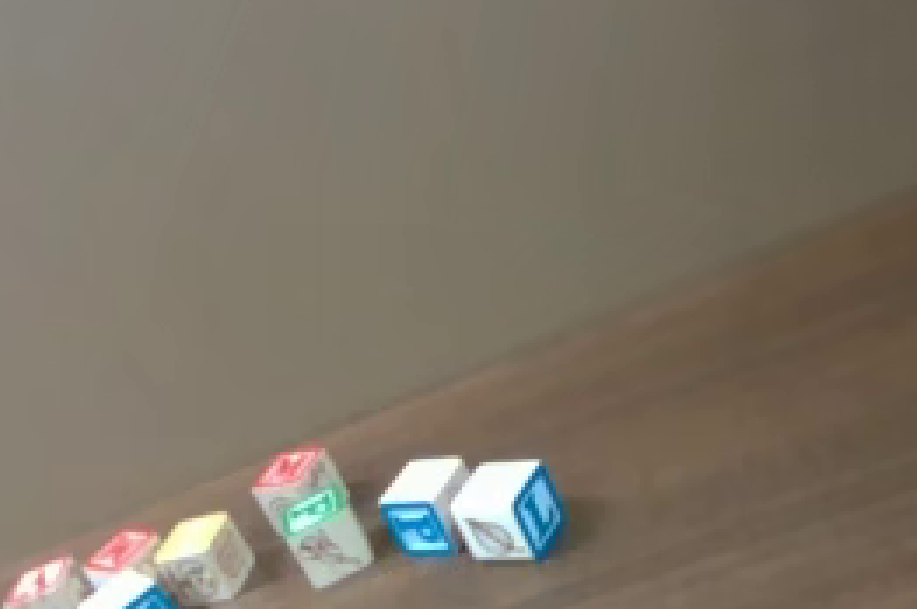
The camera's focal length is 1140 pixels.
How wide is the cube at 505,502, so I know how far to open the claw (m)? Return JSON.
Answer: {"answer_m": 0.045}
